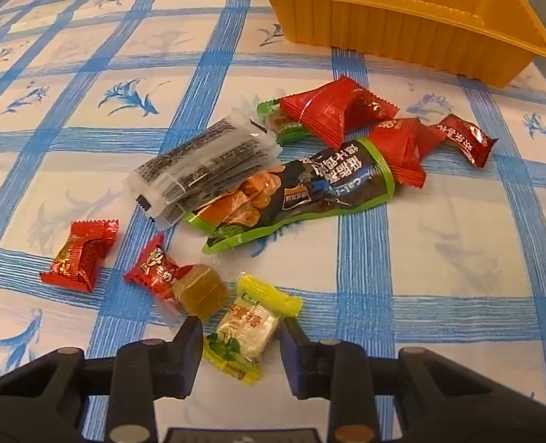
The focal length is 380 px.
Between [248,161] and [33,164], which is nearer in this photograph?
[248,161]

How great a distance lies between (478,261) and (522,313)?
0.132 ft

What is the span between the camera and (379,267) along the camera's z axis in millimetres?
194

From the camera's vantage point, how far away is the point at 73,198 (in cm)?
22.4

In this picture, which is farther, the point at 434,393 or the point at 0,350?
the point at 0,350

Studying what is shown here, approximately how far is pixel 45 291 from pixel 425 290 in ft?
0.672

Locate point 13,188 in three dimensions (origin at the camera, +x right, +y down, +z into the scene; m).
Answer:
(-0.186, -0.025, 0.231)

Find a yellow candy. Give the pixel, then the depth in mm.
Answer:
(248,331), 160 mm

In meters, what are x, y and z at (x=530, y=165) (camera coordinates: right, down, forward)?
(0.194, -0.042, 0.239)

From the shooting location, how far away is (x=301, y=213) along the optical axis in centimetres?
20.5

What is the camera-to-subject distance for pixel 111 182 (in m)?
0.231

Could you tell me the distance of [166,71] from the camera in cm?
30.6

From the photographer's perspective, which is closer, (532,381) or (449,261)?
(532,381)

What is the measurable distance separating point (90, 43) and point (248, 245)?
312 millimetres

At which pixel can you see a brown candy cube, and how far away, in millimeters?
(199, 292), 168 millimeters

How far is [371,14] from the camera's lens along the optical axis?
0.885 feet

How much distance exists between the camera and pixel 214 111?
271 mm

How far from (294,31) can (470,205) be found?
0.213 meters

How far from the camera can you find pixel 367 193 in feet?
0.685

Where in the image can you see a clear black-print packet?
[202,163]
